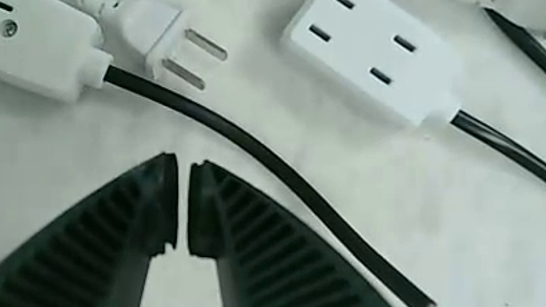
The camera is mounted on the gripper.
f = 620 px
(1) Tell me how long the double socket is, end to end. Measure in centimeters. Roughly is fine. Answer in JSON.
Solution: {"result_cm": 6}
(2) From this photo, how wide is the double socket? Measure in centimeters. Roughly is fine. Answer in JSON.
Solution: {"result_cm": 3}
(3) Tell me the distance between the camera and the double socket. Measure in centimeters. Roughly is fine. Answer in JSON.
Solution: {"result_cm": 19}
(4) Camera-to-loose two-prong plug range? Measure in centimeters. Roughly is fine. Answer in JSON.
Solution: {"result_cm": 20}
